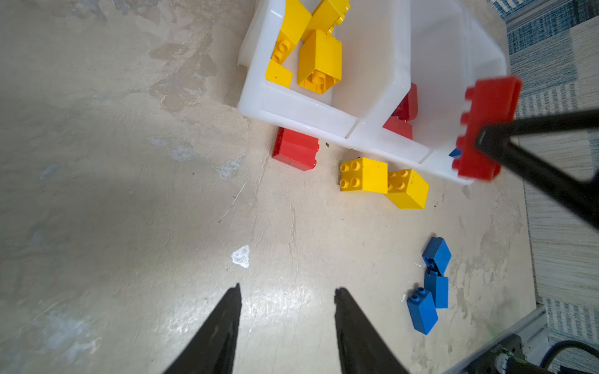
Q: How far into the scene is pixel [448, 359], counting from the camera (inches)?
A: 12.2in
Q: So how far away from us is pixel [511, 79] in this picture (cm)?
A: 14.5cm
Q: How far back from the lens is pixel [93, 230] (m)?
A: 0.128m
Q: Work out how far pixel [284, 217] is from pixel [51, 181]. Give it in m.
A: 0.157m
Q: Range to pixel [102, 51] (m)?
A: 0.136m
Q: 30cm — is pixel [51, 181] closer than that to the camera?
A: yes
